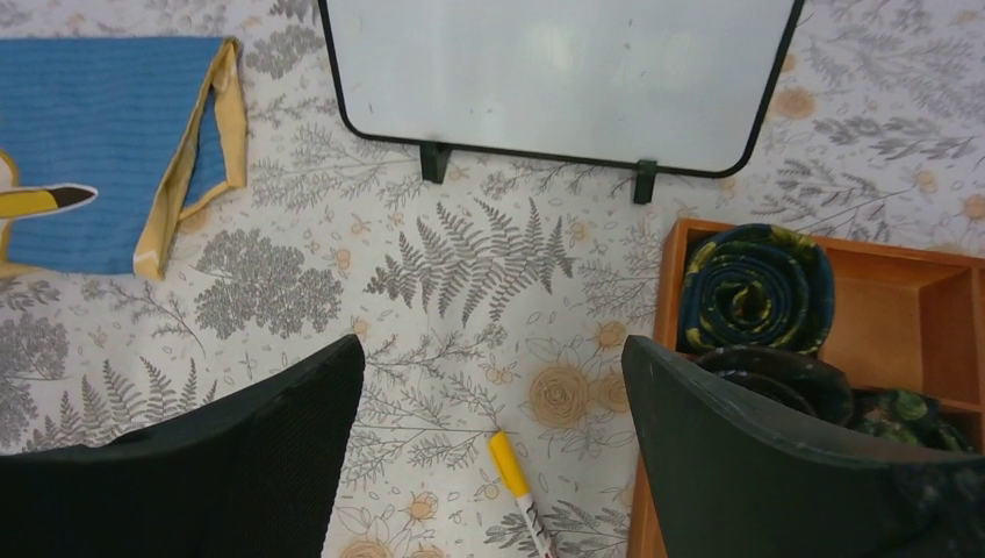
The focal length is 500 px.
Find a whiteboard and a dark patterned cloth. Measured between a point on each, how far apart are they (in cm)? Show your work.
Whiteboard: at (613, 80), depth ≈ 32.3 cm
Dark patterned cloth: at (757, 297), depth ≈ 31.1 cm
Gap in the image plane ≈ 16.4 cm
Depth gap = 32.3 - 31.1 = 1.2 cm
Straight-line distance = √(gap in the image plane² + depth gap²) = √(16.4² + 1.2²) = 16.4 cm
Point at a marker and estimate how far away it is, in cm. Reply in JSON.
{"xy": [511, 476], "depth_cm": 32.3}
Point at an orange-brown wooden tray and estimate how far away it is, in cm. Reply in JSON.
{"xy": [907, 330], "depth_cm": 32.9}
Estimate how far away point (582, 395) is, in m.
0.343
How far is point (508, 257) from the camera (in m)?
0.377
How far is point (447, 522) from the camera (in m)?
0.329
